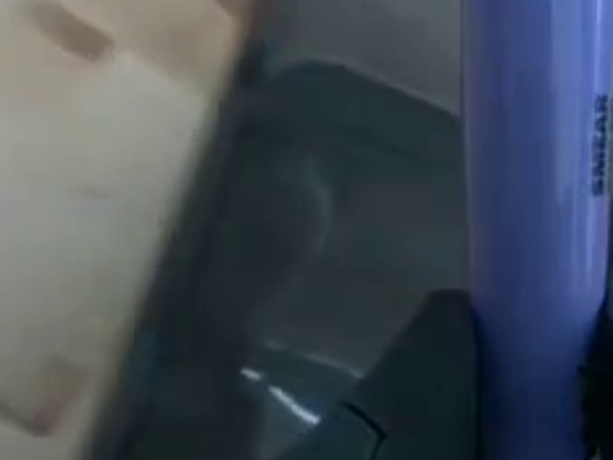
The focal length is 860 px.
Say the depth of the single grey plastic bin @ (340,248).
22.5 cm
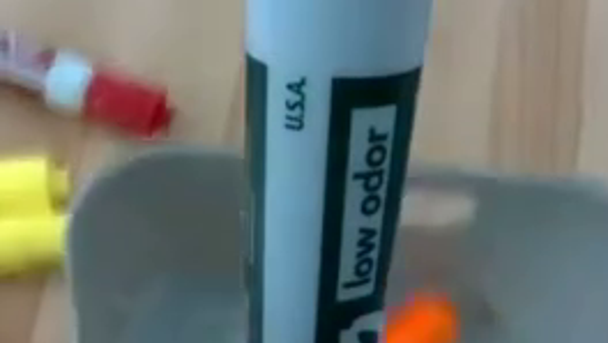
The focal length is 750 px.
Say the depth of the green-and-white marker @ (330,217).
7.3 cm
